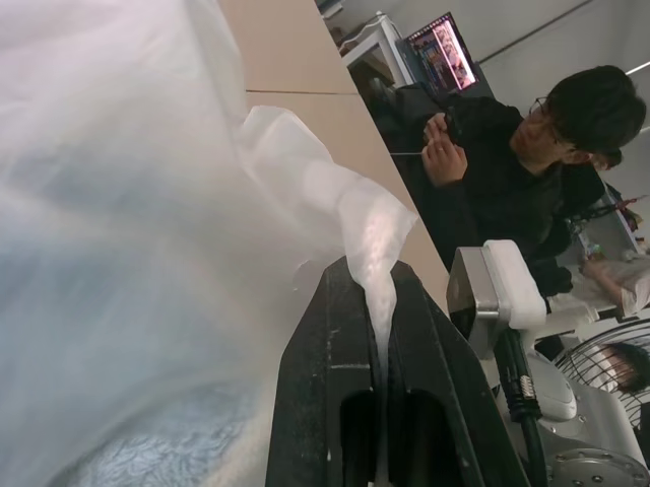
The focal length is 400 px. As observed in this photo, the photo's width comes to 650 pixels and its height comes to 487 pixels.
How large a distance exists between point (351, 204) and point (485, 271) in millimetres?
86

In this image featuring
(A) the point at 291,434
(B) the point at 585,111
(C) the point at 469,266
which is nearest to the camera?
(A) the point at 291,434

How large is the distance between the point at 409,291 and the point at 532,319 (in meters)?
0.090

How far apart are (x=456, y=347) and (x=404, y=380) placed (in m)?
0.010

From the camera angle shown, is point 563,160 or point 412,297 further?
point 563,160

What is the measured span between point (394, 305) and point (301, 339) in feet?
0.056

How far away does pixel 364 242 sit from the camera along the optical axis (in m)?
0.077

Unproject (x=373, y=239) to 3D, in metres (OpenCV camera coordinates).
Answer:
(0.009, -0.001, 0.077)

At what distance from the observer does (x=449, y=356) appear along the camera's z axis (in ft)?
0.203

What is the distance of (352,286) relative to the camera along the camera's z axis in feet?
0.239

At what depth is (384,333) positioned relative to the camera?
0.220 feet

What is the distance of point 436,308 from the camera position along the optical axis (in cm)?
6.9

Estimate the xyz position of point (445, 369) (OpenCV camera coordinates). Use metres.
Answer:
(0.018, 0.019, 0.060)

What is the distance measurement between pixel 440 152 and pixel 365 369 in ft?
3.146

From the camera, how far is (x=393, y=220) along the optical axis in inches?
3.19

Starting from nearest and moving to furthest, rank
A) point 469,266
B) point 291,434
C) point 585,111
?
point 291,434
point 469,266
point 585,111

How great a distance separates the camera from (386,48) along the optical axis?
135.9cm

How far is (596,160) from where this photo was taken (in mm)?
950

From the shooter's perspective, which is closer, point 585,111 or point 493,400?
point 493,400

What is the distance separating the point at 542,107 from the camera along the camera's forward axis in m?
0.942

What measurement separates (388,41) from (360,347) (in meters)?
1.485

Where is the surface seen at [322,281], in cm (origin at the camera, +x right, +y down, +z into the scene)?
(-0.1, 0.7, 7.5)
